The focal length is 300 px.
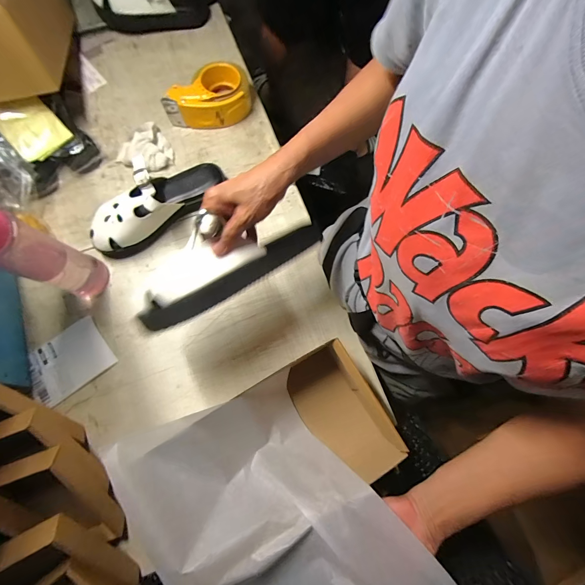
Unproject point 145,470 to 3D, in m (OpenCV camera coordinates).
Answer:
(-0.180, 0.218, 0.365)

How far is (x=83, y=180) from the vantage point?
58.0 centimetres

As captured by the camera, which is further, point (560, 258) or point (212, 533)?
point (212, 533)

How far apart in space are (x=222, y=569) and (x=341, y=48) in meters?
1.791

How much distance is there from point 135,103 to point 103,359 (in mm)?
538

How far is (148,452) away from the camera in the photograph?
0.370 metres

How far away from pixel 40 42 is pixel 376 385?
102.6cm

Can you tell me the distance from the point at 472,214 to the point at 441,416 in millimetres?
658

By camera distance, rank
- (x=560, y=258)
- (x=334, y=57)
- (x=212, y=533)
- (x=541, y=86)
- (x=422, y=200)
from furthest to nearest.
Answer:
(x=334, y=57) → (x=212, y=533) → (x=422, y=200) → (x=560, y=258) → (x=541, y=86)

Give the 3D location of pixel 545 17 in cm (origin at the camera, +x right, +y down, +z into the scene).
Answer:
(10.9, -11.8, 12.8)

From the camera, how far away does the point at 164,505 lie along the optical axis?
0.355 metres

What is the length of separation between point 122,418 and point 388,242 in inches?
19.53

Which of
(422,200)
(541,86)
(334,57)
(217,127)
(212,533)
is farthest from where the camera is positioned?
(334,57)

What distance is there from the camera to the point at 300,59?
1.277 metres

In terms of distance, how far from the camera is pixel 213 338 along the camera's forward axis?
518 millimetres

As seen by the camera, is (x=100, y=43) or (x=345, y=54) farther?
(x=345, y=54)

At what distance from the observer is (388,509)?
34.3cm

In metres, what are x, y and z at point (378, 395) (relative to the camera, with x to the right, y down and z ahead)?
(0.144, 0.172, 0.496)

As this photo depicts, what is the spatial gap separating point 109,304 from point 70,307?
0.222ft

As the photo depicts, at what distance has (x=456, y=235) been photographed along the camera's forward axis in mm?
193

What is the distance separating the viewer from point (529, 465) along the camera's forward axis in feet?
0.971

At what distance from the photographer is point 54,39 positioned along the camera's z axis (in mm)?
680
